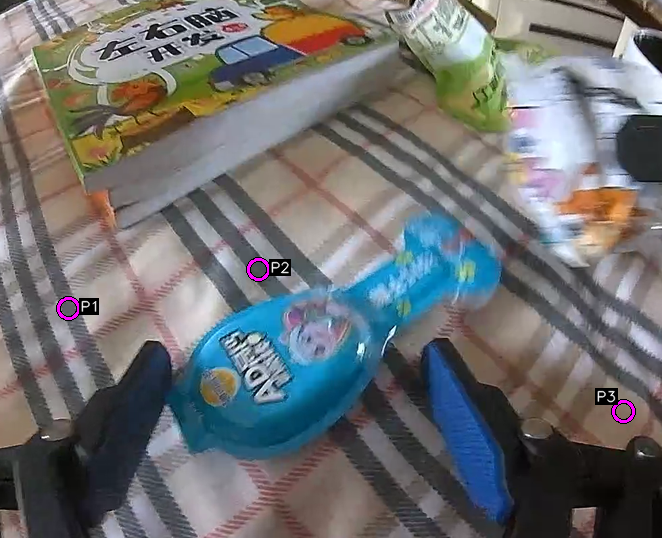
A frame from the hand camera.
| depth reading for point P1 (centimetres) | 9.9 |
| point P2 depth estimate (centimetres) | 10.9 |
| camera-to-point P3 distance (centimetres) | 8.2 |
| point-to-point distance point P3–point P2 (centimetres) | 10.4 |
